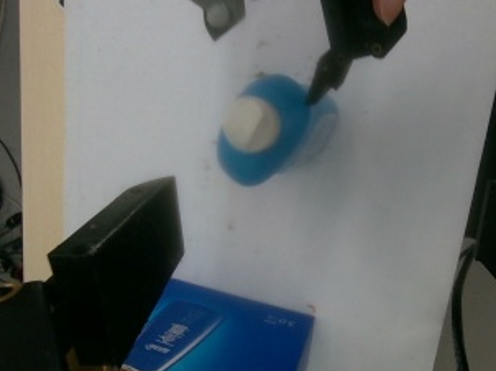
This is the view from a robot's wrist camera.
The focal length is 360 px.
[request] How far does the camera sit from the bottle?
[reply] 213 mm
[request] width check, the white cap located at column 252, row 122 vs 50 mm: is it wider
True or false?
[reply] false
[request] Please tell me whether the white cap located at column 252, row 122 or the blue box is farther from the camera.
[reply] the blue box
